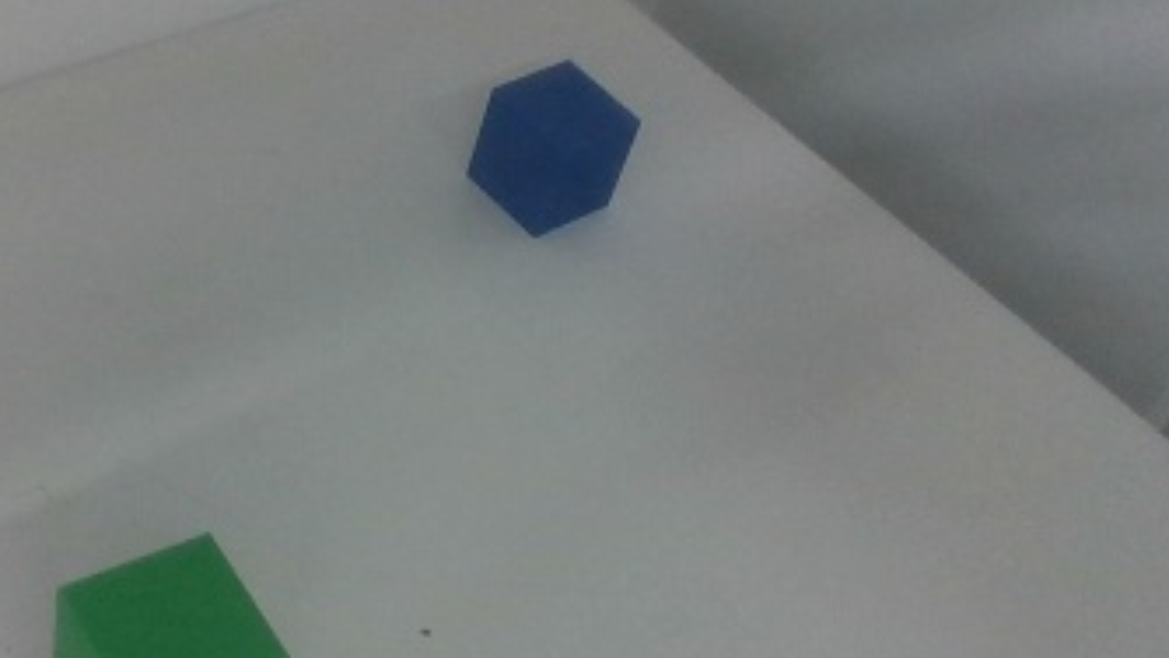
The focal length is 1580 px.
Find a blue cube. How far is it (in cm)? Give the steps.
Location: (554, 120)
Endpoints: (499, 205), (603, 87)
Size in the image = √((603 - 499)² + (205 - 87)²) = 157 px
Real size ≈ 6.9 cm
Distance from the camera = focal length · real size / size in the image = 1580 · 6.9 / 157 = 69.4 cm
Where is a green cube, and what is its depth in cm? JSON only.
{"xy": [166, 645], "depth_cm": 42.7}
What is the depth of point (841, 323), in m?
0.714
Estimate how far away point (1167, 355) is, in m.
0.855
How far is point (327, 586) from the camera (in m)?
0.587
